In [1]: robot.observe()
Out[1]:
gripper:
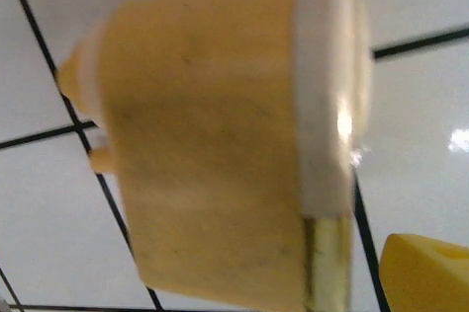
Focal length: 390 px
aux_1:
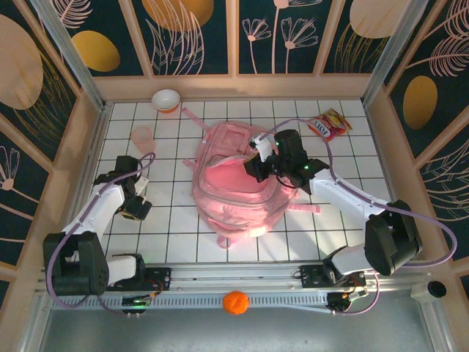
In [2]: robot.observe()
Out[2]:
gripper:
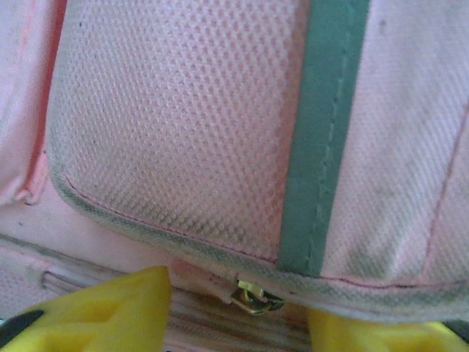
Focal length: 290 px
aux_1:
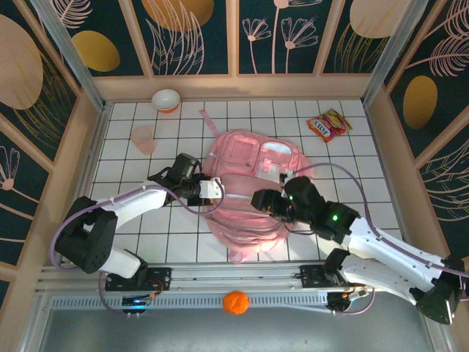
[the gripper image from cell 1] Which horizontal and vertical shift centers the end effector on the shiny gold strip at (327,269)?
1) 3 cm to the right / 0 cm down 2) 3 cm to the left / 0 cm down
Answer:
1
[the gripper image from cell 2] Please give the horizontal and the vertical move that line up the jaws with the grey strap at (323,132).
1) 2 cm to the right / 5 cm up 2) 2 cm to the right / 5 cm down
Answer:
1
